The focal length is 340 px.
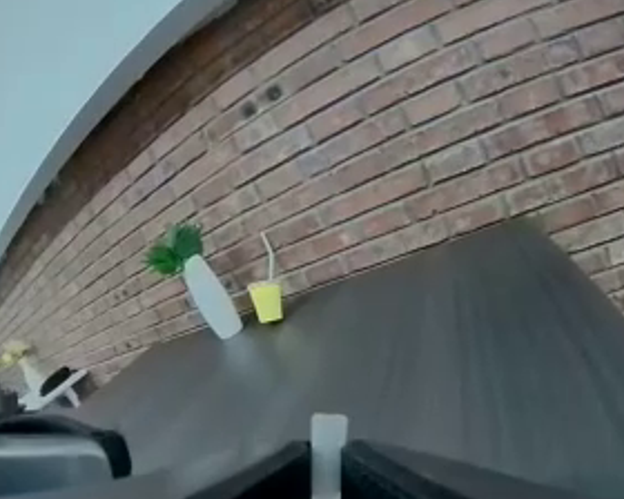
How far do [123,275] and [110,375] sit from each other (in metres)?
0.608

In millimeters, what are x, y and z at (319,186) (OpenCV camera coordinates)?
(17, -142, 744)

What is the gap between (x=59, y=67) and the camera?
0.718 m

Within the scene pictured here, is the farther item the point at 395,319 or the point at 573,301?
the point at 395,319

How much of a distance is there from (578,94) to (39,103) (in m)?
1.307

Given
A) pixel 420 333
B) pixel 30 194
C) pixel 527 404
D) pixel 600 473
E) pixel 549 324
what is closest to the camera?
pixel 600 473

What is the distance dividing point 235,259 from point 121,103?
55.2 centimetres

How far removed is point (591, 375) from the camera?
0.205m

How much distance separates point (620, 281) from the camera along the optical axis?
567 mm

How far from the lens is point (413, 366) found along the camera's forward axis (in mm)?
343

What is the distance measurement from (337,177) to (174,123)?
449 mm

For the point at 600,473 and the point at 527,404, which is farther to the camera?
the point at 527,404

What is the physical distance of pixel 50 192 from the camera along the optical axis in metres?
1.084

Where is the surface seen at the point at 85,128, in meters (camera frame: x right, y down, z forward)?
(-0.632, -0.348, 0.829)

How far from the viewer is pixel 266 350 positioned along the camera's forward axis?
59.0 cm

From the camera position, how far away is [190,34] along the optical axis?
723 millimetres

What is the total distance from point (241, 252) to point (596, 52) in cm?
90.1

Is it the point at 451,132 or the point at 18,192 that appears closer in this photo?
the point at 451,132

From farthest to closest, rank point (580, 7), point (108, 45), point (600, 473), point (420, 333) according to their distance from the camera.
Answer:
point (108, 45), point (580, 7), point (420, 333), point (600, 473)

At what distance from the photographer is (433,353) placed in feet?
1.144

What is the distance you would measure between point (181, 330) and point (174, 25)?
2.845 feet

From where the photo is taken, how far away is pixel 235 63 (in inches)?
28.21

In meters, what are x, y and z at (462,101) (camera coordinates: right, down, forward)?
(0.285, -0.289, 0.590)
